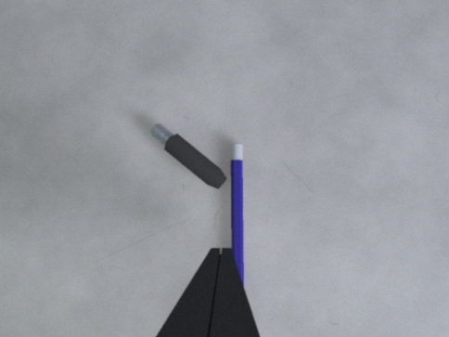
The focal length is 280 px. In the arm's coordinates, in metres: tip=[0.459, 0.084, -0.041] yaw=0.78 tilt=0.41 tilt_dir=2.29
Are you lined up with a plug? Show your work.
Plug: pixel (189, 156)
Going straight down, the gripper lands at: (222, 245)
Error right in the picture ≈ -0.020 m
Error up in the picture ≈ 0.055 m
Picture right, in the arm's axes = (cos(yaw), sin(yaw)) = (cos(0.78), sin(0.78)) = (0.711, 0.703)
Picture up, in the arm's axes = (-sin(yaw), cos(yaw)) = (-0.703, 0.711)
Move = error right × picture right + error up × picture up = -0.020 × (0.711, 0.703) + 0.055 × (-0.703, 0.711) = (-0.053, 0.025) m
Goal = tip + move = (0.459, 0.084) + (-0.053, 0.025) = (0.406, 0.109) m
Distance to move = √((-0.053)² + 0.025²) = 0.059 m
Lined up (within 0.02 m)? 0.059 ≥ 0.02, so no
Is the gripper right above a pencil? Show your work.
Pencil: pixel (237, 207)
Going straight down, the gripper lands at: (222, 245)
Error right in the picture ≈ 0.008 m
Error up in the picture ≈ 0.024 m
Picture right, in the arm's axes = (cos(yaw), sin(yaw)) = (cos(0.78), sin(0.78)) = (0.711, 0.703)
Picture up, in the arm's axes = (-sin(yaw), cos(yaw)) = (-0.703, 0.711)
Move = error right × picture right + error up × picture up = 0.008 × (0.711, 0.703) + 0.024 × (-0.703, 0.711) = (-0.011, 0.023) m
Goal = tip + move = (0.459, 0.084) + (-0.011, 0.023) = (0.448, 0.107) m
Distance to move = √((-0.011)² + 0.023²) = 0.025 m
Lined up (within 0.02 m)? 0.025 ≥ 0.02, so no
